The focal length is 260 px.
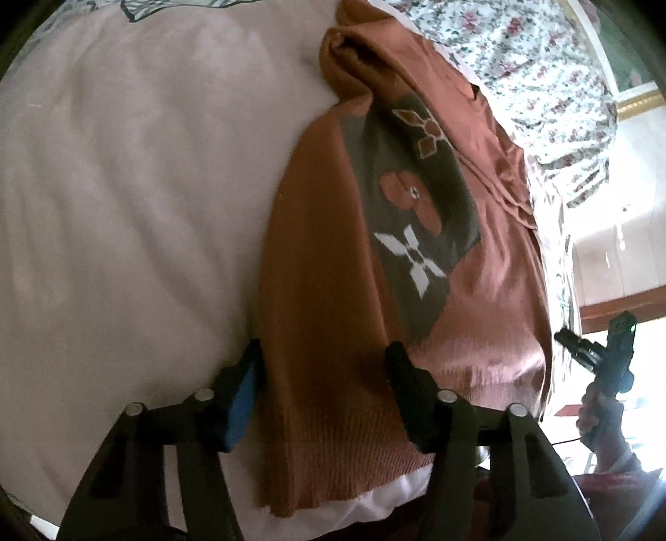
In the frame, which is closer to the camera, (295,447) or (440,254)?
(295,447)

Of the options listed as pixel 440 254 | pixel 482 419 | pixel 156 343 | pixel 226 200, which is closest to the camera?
pixel 482 419

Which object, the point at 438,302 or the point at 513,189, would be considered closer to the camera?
the point at 438,302

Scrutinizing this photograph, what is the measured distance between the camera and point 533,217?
37.8 centimetres

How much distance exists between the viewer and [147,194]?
109 millimetres

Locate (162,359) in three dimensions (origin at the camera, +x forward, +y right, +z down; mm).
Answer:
(106, -83, 39)

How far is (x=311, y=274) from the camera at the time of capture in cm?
13.0

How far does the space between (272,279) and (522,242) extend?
15.93 inches

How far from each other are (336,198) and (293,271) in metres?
0.047

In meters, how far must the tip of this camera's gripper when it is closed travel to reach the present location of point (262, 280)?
0.050

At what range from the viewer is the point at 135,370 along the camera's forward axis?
9.7 cm

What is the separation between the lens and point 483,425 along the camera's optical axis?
6.4 cm

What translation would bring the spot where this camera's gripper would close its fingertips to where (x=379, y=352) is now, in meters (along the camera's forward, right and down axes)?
(-0.013, 0.024, -0.001)

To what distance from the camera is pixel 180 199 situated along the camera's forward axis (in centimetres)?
12.0

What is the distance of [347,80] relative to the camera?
0.166 meters

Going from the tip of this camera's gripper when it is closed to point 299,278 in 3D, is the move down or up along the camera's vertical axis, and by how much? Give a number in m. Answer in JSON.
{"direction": "up", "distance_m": 0.036}

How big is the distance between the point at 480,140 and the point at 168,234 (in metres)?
0.429

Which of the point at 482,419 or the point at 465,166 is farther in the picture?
the point at 465,166

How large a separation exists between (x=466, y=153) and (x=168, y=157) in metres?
0.319

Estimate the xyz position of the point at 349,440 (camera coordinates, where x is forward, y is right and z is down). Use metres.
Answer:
(0.113, 0.011, 0.081)

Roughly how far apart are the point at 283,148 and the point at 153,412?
0.551 feet

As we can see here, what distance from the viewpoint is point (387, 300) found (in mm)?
149

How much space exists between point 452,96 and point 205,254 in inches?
15.27

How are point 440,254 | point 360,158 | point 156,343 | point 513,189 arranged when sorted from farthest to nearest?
point 513,189 > point 440,254 > point 360,158 > point 156,343

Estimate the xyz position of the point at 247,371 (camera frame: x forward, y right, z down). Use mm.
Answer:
(93, -32, 35)

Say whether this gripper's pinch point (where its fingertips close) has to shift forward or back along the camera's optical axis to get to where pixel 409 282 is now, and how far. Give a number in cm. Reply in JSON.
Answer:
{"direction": "forward", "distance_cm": 3.1}

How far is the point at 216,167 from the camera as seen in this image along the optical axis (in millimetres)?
133
